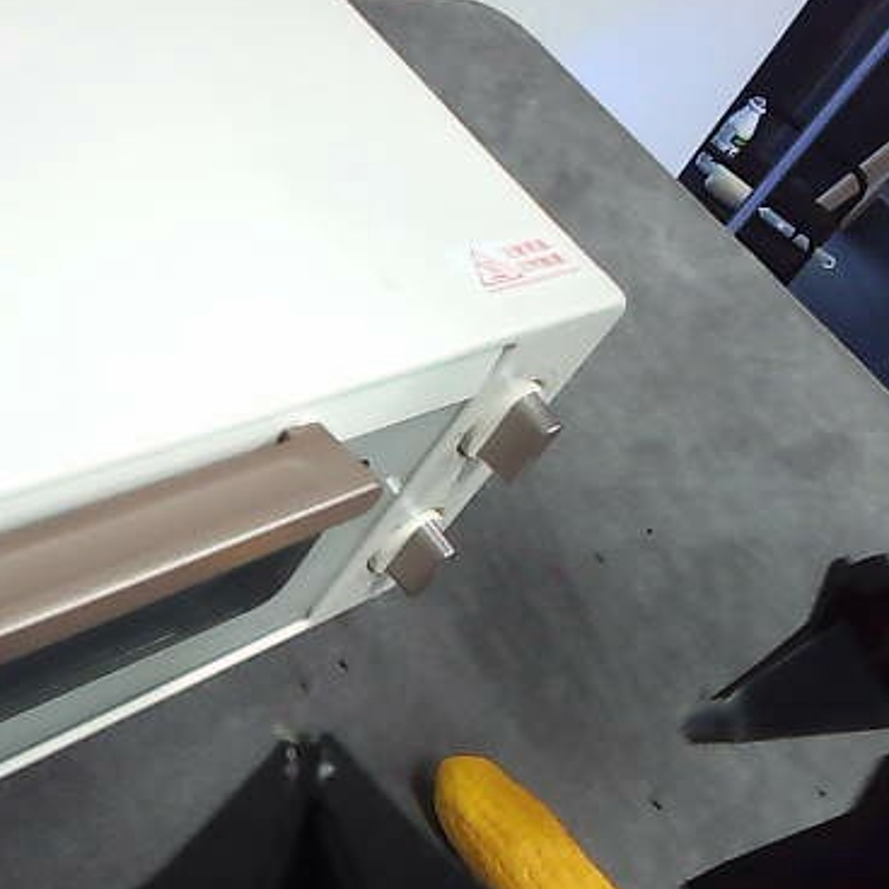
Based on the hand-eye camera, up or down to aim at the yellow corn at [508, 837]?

down

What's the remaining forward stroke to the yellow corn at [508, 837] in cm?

25.2 cm

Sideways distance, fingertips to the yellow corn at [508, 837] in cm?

right by 7.9 cm

